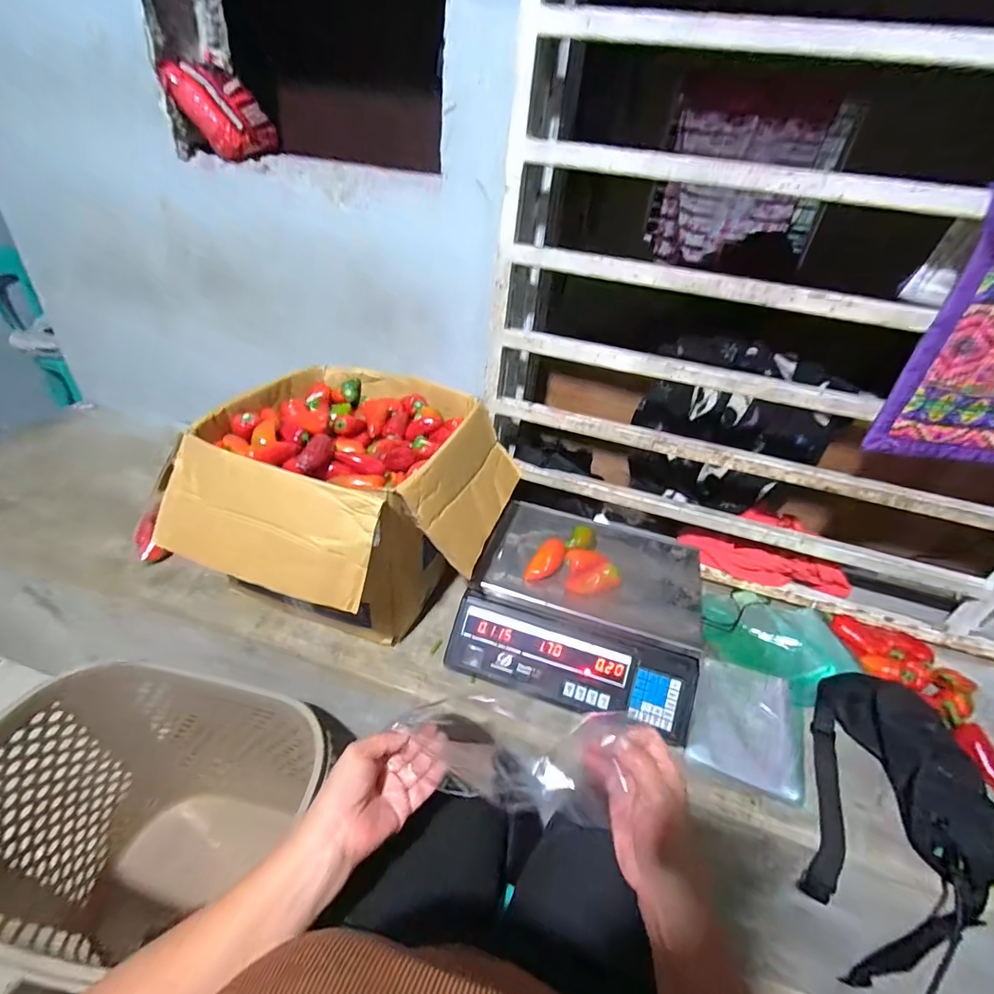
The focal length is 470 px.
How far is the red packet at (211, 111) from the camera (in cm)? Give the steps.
Edge pixels: (173, 59), (257, 159)
Real size ~ 21.9 cm
Apparent size = sqrt((257 - 173)**2 + (159 - 59)**2) = 131 px
Distance = focal length * real size / apparent size = 470 * 21.9 / 131 = 78.6 cm
